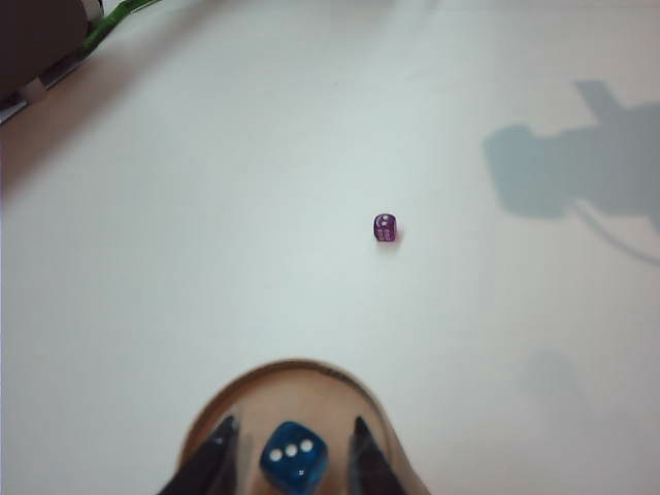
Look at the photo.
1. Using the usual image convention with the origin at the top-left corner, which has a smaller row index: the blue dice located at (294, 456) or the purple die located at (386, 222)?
The purple die.
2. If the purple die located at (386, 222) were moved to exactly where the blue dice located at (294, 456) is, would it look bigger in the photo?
Yes.
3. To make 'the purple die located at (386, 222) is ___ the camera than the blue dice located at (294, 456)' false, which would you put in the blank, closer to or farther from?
Closer to.
